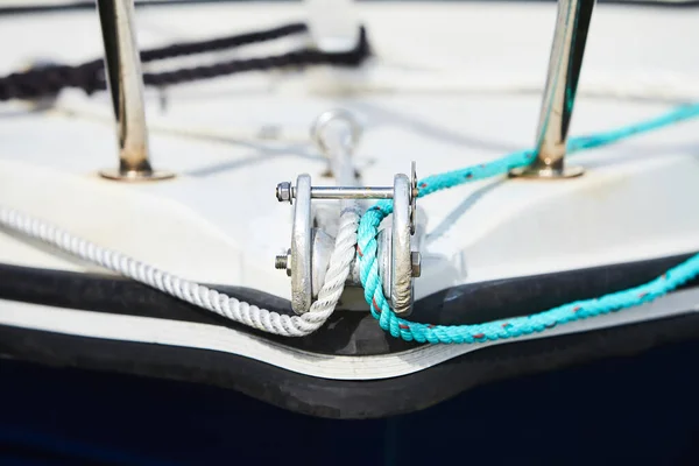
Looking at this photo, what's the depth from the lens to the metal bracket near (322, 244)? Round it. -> approx. 77 cm
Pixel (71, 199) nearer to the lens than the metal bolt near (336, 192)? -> no
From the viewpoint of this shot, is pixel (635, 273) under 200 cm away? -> yes
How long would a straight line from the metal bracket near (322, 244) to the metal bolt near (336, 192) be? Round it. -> approx. 4 cm
